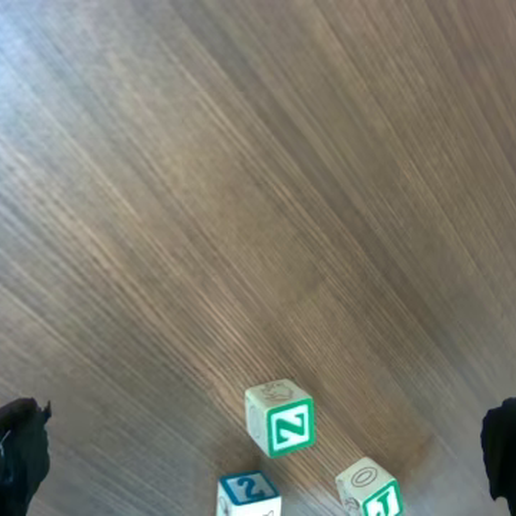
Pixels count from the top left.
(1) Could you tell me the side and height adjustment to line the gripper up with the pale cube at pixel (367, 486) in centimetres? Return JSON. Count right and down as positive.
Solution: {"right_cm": 6.1, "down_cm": 19.4}
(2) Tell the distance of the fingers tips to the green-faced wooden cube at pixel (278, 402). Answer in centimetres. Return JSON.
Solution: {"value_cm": 17.0}
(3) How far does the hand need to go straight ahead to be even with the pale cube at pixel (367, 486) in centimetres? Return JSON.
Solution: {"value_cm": 13.5}
